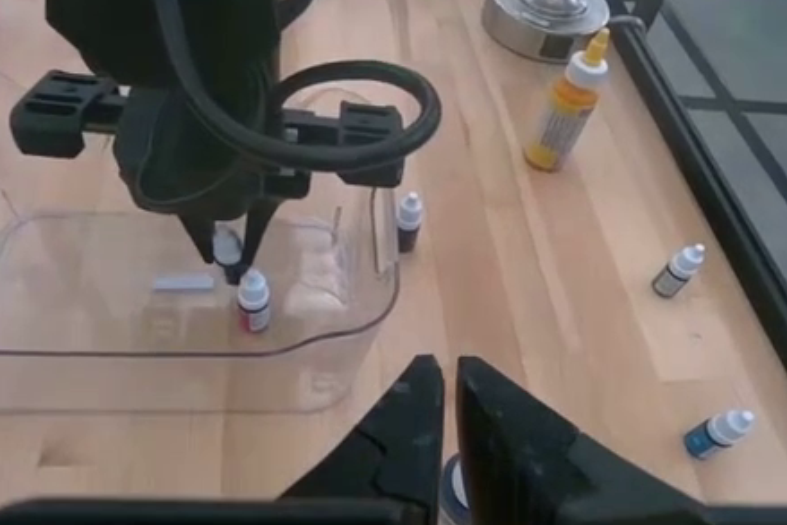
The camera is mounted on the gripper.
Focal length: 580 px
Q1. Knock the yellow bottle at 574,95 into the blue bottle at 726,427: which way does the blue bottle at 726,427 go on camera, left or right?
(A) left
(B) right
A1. (B) right

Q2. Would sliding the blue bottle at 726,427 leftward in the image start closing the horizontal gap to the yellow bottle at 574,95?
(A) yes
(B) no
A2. (A) yes

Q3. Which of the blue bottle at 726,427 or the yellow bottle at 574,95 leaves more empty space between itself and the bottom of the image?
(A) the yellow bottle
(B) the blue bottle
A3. (A) the yellow bottle

